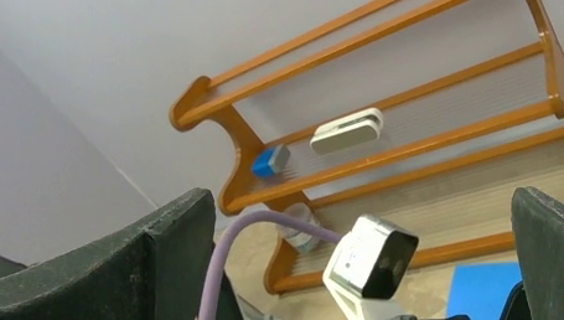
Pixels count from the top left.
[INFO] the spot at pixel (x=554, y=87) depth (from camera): 51.3 cm.
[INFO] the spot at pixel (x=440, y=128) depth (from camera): 65.6 cm.
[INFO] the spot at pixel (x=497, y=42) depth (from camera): 67.4 cm.
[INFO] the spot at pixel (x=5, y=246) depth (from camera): 93.5 cm.
